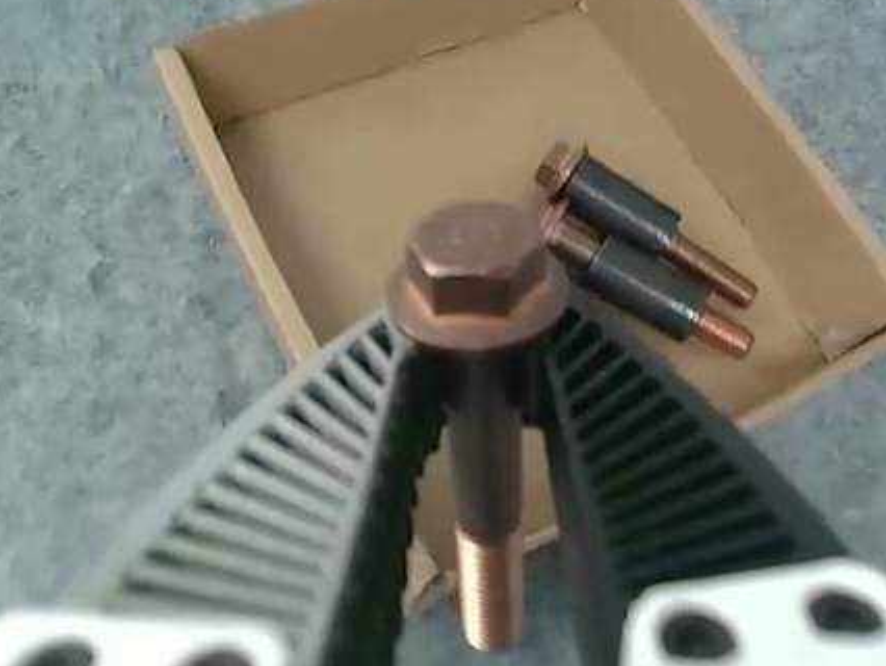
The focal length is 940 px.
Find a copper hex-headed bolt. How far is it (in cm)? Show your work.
Location: (604, 196)
Edges: (544, 156), (752, 298)
Size in pixels = sqrt((752 - 544)**2 + (298 - 156)**2) = 252 px
True size ~ 7.6 cm
Depth = focal length * true size / size in pixels = 940 * 7.6 / 252 = 28.3 cm
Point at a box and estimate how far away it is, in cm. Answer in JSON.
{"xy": [354, 109], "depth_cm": 30.3}
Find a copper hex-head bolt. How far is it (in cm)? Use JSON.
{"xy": [479, 286], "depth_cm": 10.4}
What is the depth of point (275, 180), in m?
0.28
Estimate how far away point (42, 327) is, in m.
0.24
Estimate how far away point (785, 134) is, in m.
0.29
